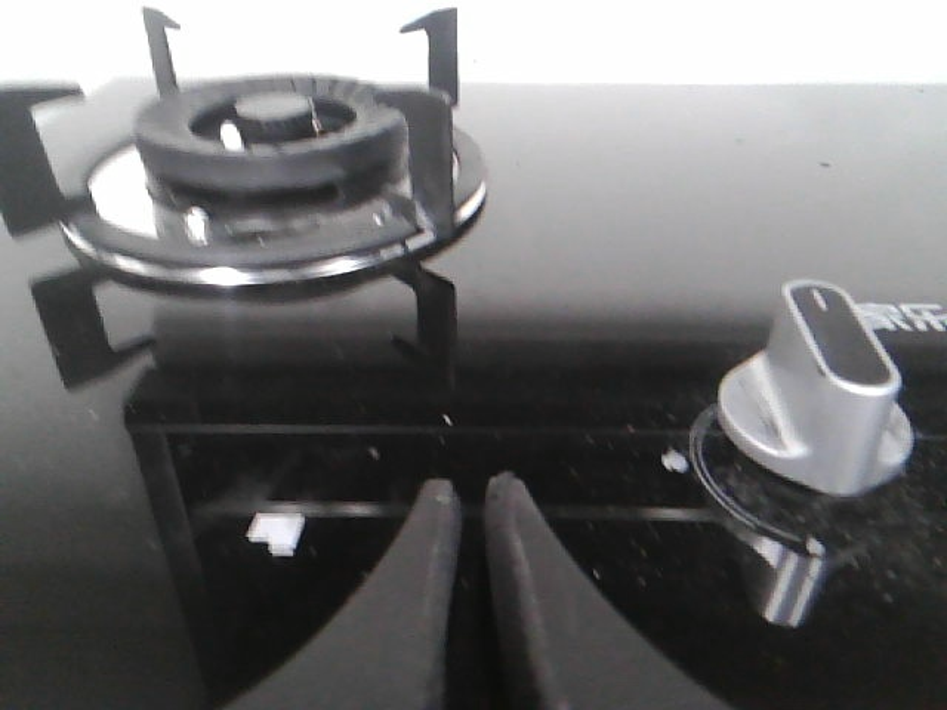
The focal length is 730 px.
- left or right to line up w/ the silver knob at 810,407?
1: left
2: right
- 2
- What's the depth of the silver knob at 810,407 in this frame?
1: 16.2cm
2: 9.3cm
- 1
